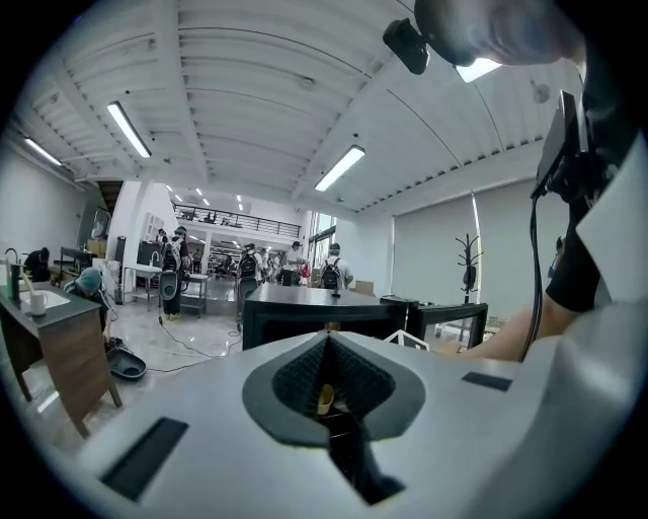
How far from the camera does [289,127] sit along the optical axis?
1550 millimetres

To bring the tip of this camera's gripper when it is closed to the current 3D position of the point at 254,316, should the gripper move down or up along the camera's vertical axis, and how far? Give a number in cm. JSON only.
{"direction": "down", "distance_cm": 4.7}

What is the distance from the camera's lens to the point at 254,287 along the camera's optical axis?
239.2cm

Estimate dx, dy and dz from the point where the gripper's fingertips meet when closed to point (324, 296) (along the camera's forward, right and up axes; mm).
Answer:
(300, -11, -51)

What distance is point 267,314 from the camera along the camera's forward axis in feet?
0.809

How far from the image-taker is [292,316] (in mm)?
261

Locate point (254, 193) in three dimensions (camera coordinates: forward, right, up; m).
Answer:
(2.980, -1.527, 1.404)

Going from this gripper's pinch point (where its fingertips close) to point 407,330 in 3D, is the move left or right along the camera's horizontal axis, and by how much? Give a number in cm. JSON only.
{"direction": "right", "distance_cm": 19.1}

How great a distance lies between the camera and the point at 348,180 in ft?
8.733

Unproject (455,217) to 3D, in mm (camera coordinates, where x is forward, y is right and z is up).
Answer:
(2087, 2179, 689)

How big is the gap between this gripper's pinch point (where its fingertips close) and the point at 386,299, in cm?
31.0

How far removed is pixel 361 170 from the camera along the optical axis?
232.9cm

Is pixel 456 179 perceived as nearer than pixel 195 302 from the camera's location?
Yes

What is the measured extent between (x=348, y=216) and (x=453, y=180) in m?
2.452

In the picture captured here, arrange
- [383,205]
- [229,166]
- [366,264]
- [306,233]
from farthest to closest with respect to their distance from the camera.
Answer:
1. [306,233]
2. [366,264]
3. [383,205]
4. [229,166]

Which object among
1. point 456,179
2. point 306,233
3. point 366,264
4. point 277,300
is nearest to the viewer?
point 277,300

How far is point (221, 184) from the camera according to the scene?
2.672 meters

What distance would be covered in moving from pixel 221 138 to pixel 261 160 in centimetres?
74.0

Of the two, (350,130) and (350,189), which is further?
(350,189)

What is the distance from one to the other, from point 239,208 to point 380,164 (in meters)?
3.825

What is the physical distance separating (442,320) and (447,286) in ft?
8.560

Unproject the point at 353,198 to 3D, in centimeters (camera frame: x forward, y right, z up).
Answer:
(329.7, 63.6, 135.9)

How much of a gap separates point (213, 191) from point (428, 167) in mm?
4044

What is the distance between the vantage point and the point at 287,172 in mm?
2552

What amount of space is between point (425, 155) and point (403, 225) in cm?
151.3

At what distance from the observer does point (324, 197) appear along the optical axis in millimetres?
3390

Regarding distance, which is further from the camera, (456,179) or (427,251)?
(427,251)
